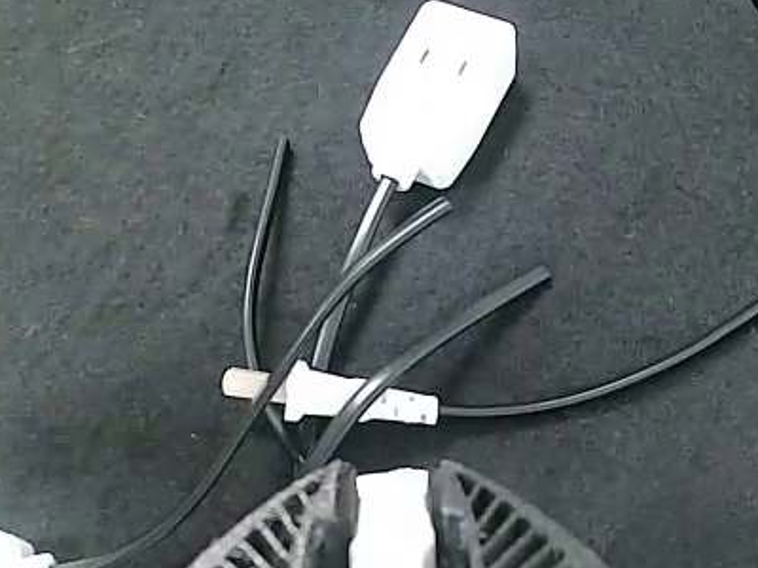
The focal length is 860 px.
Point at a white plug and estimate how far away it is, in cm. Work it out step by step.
Location: (446, 82)
Edges: (392, 178), (481, 15)
Apparent size = √((481 − 392)² + (178 − 15)²) = 186 px
Actual size ≈ 5.3 cm
Depth = focal length × actual size / apparent size = 860 × 5.3 / 186 = 24.5 cm
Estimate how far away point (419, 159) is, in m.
0.236
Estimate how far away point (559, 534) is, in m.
0.112
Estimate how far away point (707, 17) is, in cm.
26.6
